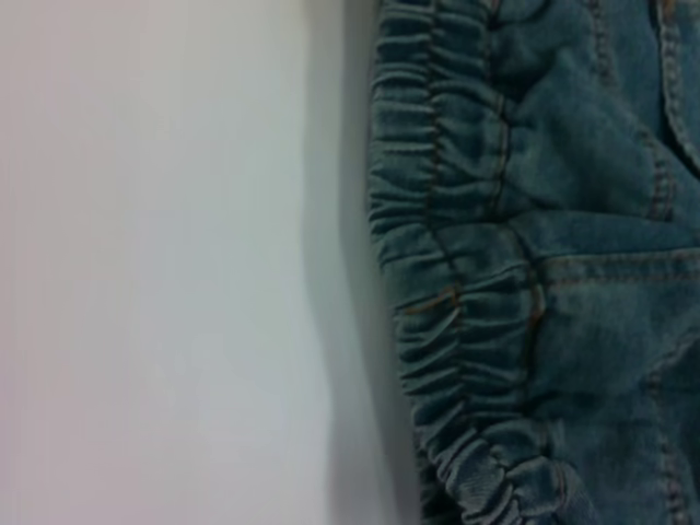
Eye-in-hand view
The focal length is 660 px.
distance camera point (248, 244) Answer: 19 centimetres.
Report the depth value at point (207, 207). Answer: 18 centimetres.
What distance is point (241, 315) from the camera at? Answer: 18 centimetres.
Point (222, 33) is how far from the camera? Answer: 19 centimetres.
Find the distance between point (346, 486) and the camera. Answer: 19 centimetres.
What's the camera's distance to point (272, 481)? Answer: 18 centimetres.
